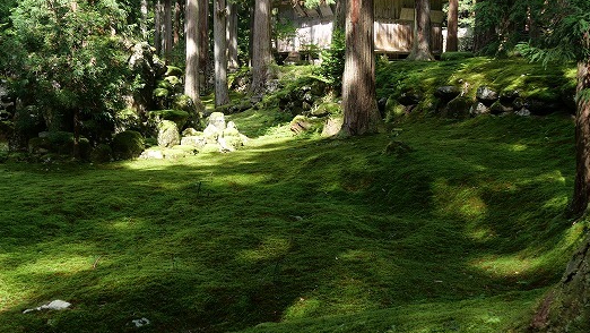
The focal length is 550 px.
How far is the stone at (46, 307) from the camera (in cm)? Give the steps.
Endpoints: (22, 311), (70, 307)
Real size: about 37.0 cm
Size in the image = sqrt((70 - 22)^2 + (311 - 307)^2) = 48 px
Depth = focal length * real size / size in the image = 550 * 37.0 / 48 = 424.0 cm
